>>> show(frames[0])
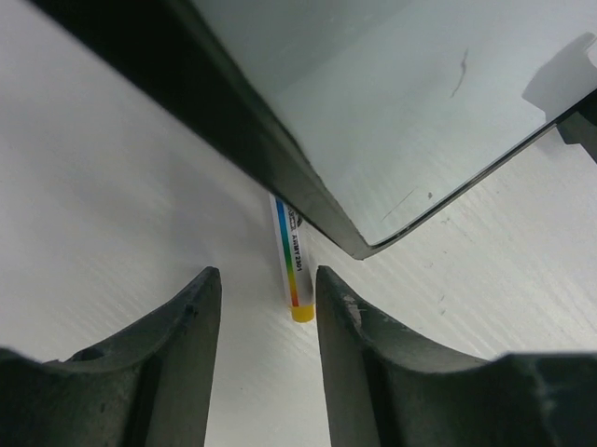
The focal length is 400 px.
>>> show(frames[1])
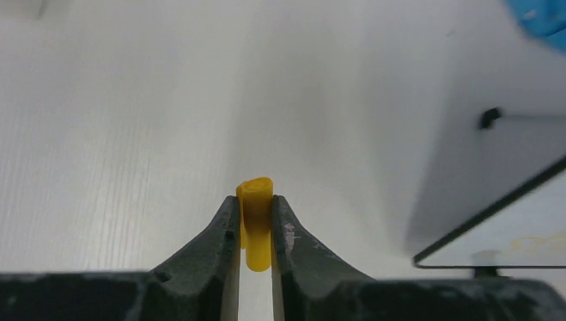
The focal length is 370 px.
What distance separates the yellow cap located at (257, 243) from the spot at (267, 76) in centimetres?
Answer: 18.9 cm
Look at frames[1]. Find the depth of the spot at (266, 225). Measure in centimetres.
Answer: 14.6 cm
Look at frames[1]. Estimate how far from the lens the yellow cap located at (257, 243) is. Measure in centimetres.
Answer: 14.9 cm
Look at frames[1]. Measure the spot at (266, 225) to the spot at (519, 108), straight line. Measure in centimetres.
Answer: 32.6 cm
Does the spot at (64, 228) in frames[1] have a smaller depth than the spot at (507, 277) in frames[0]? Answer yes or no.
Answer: no
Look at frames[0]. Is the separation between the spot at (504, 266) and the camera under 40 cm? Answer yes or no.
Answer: yes
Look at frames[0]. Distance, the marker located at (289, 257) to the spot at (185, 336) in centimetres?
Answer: 6.9 cm
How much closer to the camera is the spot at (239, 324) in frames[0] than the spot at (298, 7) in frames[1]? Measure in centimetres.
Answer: 15.3 cm
